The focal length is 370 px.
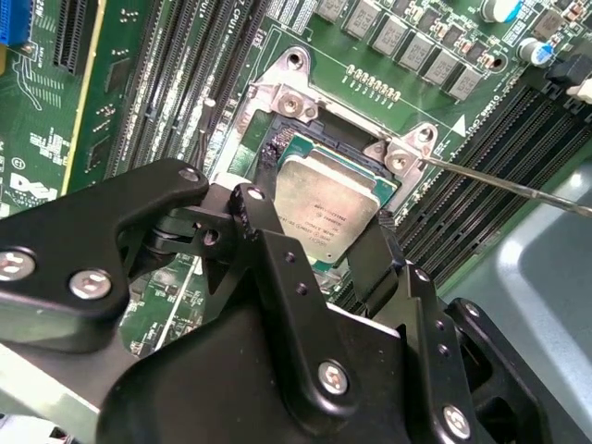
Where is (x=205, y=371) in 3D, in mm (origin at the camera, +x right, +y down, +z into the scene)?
(-15, 25, 61)

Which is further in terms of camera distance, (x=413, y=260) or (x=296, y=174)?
(x=413, y=260)

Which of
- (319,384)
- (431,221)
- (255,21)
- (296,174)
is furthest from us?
(431,221)

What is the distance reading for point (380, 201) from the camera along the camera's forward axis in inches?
5.95

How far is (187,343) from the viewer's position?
6.4cm

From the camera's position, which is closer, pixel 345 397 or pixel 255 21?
pixel 345 397

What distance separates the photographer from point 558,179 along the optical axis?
0.149m

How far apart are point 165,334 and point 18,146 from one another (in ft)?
0.386

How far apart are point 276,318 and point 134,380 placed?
27mm

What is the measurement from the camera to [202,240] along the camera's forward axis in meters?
0.108

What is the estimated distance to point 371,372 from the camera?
78mm

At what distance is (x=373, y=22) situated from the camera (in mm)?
112

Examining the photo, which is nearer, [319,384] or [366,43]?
[319,384]

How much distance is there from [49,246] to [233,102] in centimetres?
8.6

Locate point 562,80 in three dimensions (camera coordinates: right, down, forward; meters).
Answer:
(0.083, -0.043, 0.111)

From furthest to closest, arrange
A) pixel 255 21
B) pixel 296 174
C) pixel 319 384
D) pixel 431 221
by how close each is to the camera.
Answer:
1. pixel 431 221
2. pixel 296 174
3. pixel 255 21
4. pixel 319 384

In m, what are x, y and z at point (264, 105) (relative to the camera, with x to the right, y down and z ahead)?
(-0.011, -0.041, 0.132)

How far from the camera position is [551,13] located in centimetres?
11.4

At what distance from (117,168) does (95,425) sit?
112mm

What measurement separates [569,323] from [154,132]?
0.550 feet

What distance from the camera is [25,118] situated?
0.453 ft

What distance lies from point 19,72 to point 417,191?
0.513 feet

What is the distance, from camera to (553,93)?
11.6cm
